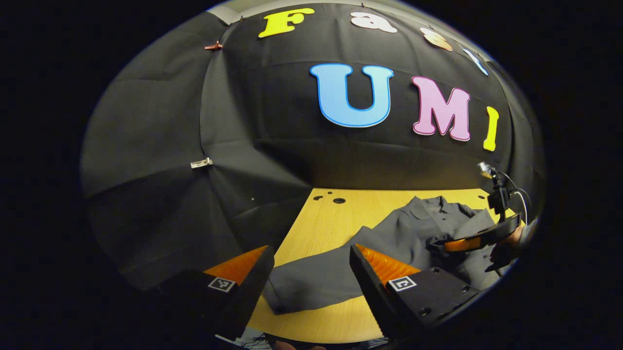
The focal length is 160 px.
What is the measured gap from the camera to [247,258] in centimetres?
10.8

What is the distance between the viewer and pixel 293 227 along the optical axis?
0.475 meters

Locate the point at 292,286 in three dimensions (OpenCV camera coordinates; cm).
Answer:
(-3.7, 24.4, 23.8)

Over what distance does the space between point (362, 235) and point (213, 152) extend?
0.663 m

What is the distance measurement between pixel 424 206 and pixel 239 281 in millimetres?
659

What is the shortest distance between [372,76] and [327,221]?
654 mm

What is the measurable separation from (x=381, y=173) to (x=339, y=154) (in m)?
0.222

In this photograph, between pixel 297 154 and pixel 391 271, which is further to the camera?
pixel 297 154

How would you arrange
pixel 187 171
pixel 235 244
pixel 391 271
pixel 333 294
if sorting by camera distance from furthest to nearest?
pixel 235 244
pixel 187 171
pixel 333 294
pixel 391 271

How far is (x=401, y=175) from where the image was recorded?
2.155 feet

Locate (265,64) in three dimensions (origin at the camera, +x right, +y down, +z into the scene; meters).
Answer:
(-0.201, -0.562, 0.480)

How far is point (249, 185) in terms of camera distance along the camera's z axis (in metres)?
0.688

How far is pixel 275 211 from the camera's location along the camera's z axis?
0.767m

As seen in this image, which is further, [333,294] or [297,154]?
[297,154]

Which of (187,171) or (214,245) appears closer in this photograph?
(187,171)

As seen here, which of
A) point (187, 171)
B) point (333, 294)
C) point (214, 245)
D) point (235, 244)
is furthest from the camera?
point (235, 244)

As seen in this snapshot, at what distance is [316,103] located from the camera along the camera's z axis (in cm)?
55.5

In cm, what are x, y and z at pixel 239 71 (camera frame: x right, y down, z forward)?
(-33.3, -56.4, 49.5)

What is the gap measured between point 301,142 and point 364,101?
0.333 metres

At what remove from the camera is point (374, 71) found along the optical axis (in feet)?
1.463

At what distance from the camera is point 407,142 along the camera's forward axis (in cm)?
56.8

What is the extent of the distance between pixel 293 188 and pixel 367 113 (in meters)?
0.522

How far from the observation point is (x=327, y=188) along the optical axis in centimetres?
77.7
